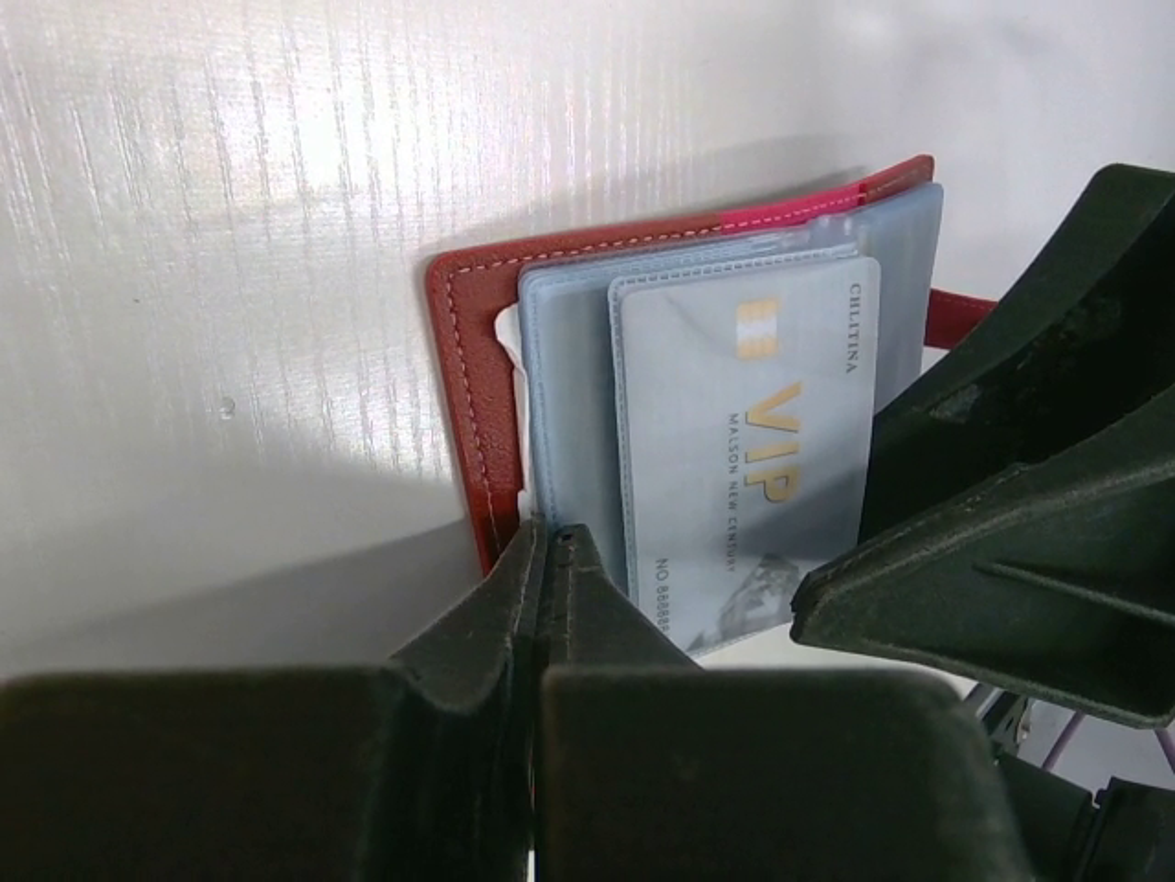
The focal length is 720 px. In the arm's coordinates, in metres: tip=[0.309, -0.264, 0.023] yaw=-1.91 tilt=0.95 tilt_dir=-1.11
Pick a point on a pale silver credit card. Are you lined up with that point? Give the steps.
Pale silver credit card: at (744, 357)
Going straight down, the gripper lands at: (536, 530)
Error right in the picture ~ 0.023 m
Error up in the picture ~ 0.038 m
Picture right, in the arm's axes = (cos(yaw), sin(yaw)) = (cos(-1.91), sin(-1.91)) = (-0.333, -0.943)
Picture up, in the arm's axes = (-sin(yaw), cos(yaw)) = (0.943, -0.333)
Move = error right * picture right + error up * picture up = 0.023 * (-0.333, -0.943) + 0.038 * (0.943, -0.333) = (0.028, -0.034) m
Goal = tip + move = (0.309, -0.264) + (0.028, -0.034) = (0.337, -0.298) m
Length of the move = sqrt(0.028**2 + (-0.034)**2) = 0.044 m
Lined up (within 0.02 m)? 0.044 >= 0.02, so no
